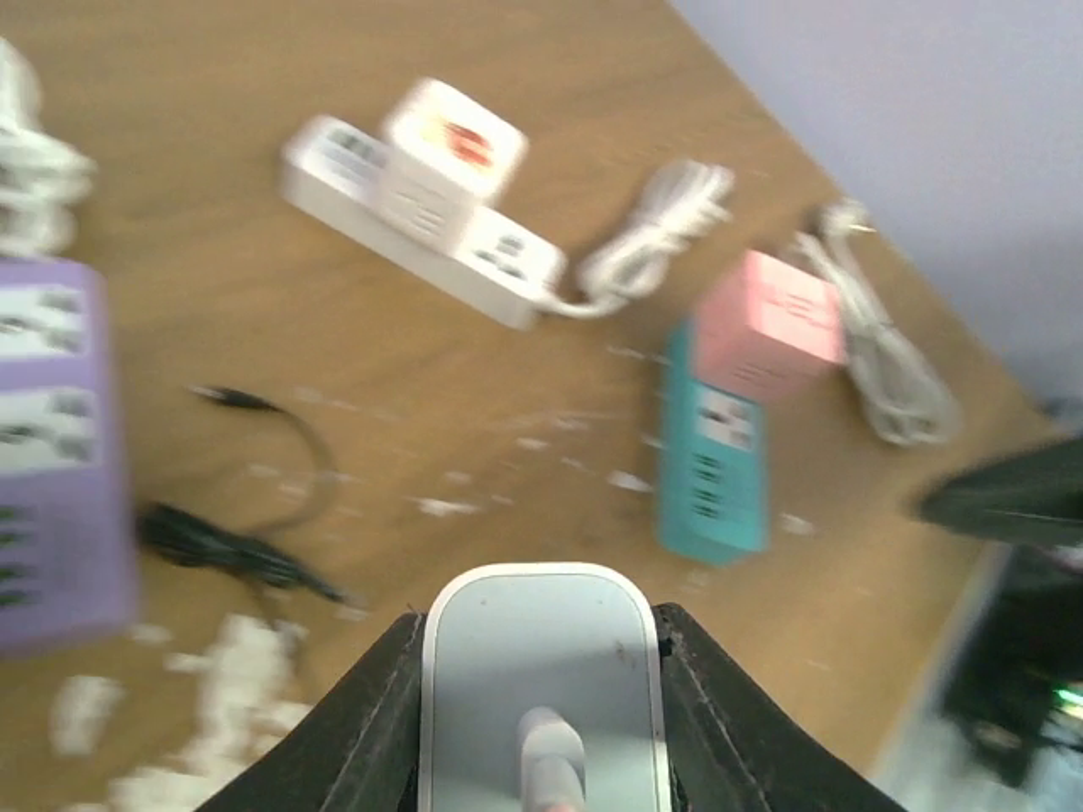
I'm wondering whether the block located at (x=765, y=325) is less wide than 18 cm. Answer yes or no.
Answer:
Yes.
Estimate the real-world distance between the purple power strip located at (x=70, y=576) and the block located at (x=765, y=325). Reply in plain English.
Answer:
The purple power strip located at (x=70, y=576) and the block located at (x=765, y=325) sit about 33.1 cm from each other.
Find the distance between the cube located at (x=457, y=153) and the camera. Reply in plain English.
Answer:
Measured from the camera, the cube located at (x=457, y=153) is 31.9 cm away.
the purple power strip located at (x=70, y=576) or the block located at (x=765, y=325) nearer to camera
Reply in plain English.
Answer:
Out of the purple power strip located at (x=70, y=576) and the block located at (x=765, y=325), closest to the camera is the purple power strip.
